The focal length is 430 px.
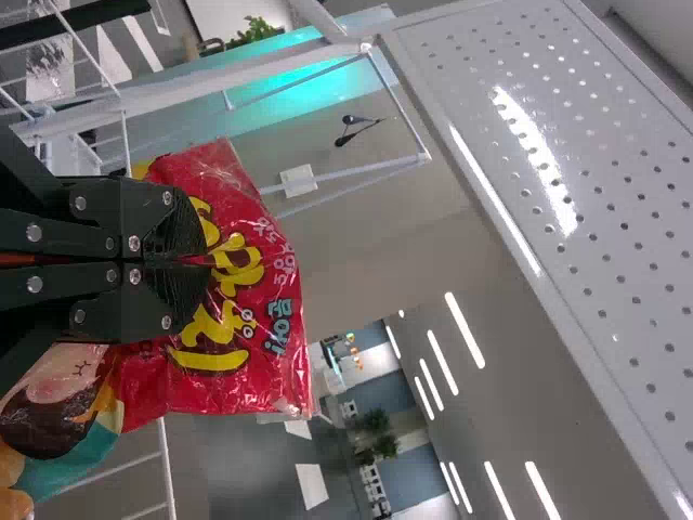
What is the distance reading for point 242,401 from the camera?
0.181 meters

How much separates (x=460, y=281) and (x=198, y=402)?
1948 millimetres

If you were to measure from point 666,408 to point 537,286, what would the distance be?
3.75 inches

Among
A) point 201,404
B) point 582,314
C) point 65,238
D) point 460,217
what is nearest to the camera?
point 65,238

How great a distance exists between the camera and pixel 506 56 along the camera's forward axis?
14.64 inches

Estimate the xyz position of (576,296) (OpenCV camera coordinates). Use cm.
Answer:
(14.4, 2.5, 27.1)

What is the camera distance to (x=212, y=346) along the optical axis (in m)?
0.184

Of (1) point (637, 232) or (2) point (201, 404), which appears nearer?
(2) point (201, 404)

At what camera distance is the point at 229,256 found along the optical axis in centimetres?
19.2

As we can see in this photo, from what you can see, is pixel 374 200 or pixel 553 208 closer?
pixel 553 208

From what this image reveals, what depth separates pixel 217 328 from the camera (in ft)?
0.606

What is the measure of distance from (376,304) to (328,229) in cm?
57.3

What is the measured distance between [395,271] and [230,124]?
90.7 cm

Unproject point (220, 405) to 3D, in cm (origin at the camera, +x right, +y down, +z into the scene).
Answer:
(-5.6, 6.3, 18.1)

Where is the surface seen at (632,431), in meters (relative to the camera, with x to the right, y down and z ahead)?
(0.156, 0.097, 0.234)

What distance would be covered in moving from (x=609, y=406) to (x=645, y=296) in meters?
0.078

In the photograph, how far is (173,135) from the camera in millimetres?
1699

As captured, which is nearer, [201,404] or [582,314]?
[201,404]

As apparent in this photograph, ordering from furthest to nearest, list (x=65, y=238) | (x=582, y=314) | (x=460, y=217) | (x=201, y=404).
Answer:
(x=460, y=217), (x=582, y=314), (x=201, y=404), (x=65, y=238)

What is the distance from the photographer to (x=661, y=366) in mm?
249

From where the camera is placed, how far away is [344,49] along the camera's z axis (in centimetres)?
40.3

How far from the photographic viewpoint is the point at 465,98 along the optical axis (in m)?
0.352

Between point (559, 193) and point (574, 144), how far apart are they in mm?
49
